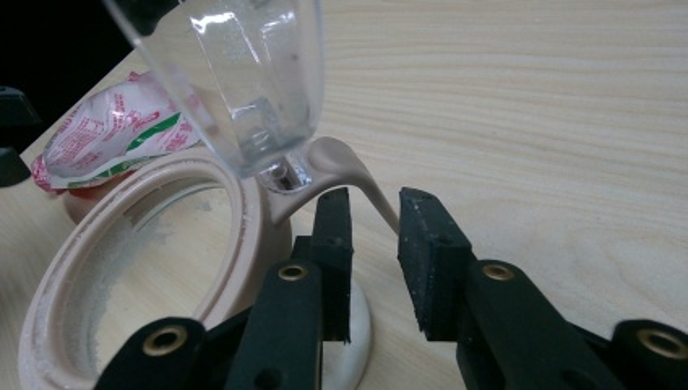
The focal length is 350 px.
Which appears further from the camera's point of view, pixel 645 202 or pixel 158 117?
pixel 158 117

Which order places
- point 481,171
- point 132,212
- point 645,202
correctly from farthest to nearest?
point 481,171 → point 645,202 → point 132,212

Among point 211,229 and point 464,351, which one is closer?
point 464,351

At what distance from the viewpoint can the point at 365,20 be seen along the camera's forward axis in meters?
0.303

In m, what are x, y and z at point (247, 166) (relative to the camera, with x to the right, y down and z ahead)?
(-0.020, -0.006, 0.075)

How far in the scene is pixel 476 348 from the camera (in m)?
0.066

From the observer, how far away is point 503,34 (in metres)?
0.229

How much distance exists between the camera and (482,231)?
161 millimetres

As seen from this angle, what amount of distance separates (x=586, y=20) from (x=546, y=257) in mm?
158

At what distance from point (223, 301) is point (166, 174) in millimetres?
65

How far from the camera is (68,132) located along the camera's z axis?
31.2 centimetres

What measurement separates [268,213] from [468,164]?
13.7 cm

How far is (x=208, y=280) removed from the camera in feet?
0.678

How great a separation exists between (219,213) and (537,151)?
0.630ft

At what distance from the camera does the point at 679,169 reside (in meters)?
0.145

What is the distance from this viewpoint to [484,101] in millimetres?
204

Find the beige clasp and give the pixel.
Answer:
(357,174)

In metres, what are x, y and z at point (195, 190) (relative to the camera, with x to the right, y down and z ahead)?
(-0.053, -0.001, 0.126)
